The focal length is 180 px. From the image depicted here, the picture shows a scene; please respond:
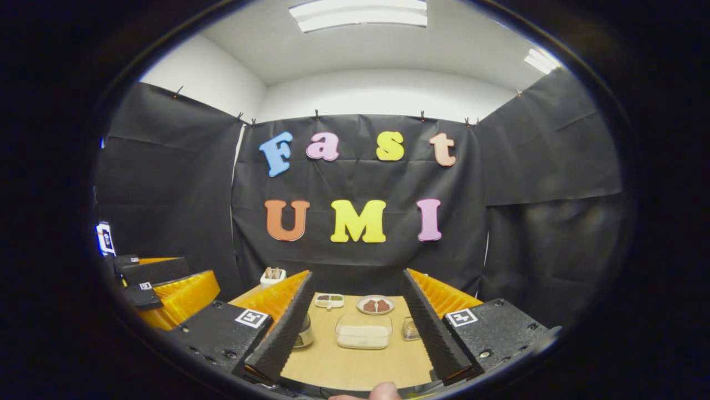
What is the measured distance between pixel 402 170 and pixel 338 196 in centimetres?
48.8

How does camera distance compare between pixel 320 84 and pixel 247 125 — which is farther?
pixel 320 84

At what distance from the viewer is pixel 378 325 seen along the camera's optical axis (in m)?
0.619

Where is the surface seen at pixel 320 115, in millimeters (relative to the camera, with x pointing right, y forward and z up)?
(-282, 1248, 810)

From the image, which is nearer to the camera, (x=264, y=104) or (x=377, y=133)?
(x=377, y=133)

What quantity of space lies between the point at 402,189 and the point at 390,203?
142mm

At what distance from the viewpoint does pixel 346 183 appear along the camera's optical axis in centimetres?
117.1

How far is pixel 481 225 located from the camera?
103.2cm

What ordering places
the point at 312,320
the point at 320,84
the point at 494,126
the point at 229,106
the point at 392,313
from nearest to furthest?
the point at 312,320
the point at 392,313
the point at 494,126
the point at 229,106
the point at 320,84

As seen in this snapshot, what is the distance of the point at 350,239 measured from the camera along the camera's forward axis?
112.4cm

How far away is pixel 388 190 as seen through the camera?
1.165 m

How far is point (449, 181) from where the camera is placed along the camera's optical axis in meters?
1.123

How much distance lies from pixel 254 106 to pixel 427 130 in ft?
6.741

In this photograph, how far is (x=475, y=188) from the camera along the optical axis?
43.02 inches

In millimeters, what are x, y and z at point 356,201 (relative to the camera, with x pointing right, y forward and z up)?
(8, 1165, 12)

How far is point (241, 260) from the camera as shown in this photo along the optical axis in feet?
3.480

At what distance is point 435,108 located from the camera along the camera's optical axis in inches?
61.83

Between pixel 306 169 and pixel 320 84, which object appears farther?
pixel 320 84

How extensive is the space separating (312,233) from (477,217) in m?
1.176

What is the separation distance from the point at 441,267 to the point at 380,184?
2.534 ft

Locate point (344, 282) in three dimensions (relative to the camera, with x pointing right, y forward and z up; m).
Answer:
(-0.076, 1.060, -0.590)

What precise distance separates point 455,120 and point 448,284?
5.006ft

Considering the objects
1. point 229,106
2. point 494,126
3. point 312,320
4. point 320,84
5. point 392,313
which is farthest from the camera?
point 320,84
